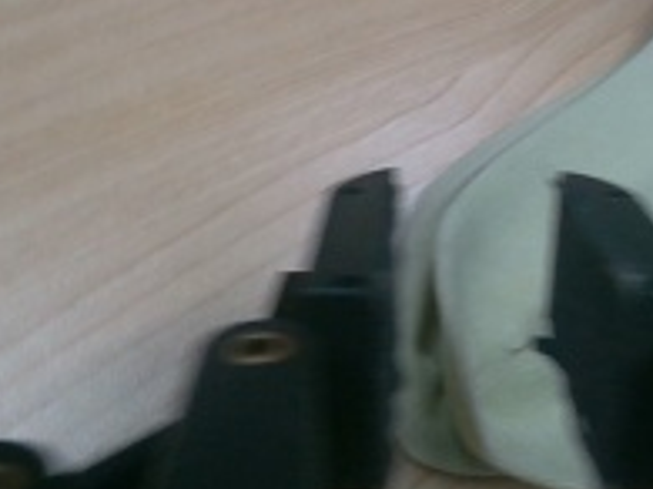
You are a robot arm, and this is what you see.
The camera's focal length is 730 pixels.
depth of pixel x=457, y=413	134 mm.
pixel x=570, y=98 range from camera	191 mm.
estimated 3D distance, pixel x=343, y=226 to pixel x=570, y=98	124 mm.
dist pixel x=507, y=306 to pixel x=45, y=483	105 mm.
pixel x=507, y=306 distance from lens	149 mm.
larger camera distance pixel x=105, y=256 or pixel x=540, y=21	Pixel x=540, y=21.
